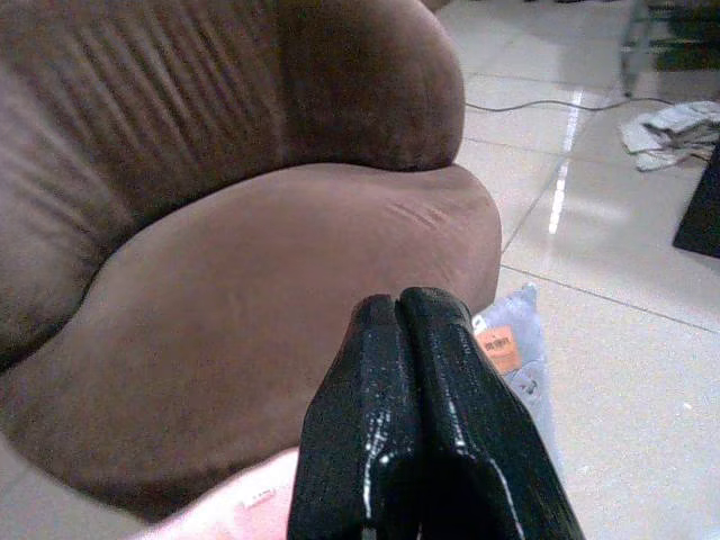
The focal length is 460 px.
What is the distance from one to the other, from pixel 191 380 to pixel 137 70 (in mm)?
523

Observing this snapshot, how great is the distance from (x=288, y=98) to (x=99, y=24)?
30.6 cm

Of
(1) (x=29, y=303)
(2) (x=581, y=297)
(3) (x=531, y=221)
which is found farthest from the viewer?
(3) (x=531, y=221)

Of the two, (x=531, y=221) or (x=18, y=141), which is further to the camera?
(x=531, y=221)

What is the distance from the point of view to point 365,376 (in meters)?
0.065

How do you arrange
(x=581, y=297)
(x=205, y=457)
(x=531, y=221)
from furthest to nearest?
(x=531, y=221), (x=581, y=297), (x=205, y=457)

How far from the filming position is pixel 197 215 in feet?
2.569

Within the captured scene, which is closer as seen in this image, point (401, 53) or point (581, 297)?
point (401, 53)

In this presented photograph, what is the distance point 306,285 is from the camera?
0.586 m

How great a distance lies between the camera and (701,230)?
1.052m

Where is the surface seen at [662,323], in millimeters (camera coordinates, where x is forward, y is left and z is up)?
(949, -623, -111)

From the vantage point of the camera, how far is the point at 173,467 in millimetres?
486

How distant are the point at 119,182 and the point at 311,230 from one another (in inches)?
13.59

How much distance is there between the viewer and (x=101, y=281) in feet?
2.284

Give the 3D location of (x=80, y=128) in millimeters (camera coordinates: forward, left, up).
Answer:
(703, 434, 217)

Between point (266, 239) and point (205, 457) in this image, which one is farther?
point (266, 239)

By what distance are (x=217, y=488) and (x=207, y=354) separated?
14.3 cm

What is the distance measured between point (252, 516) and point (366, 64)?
655 mm

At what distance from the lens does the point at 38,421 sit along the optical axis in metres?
0.540

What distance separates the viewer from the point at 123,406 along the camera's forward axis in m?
0.514

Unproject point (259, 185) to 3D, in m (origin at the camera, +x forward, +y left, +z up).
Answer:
(0.827, 0.186, 0.153)

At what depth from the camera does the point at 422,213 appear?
0.687m

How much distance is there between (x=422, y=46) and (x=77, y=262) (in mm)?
619
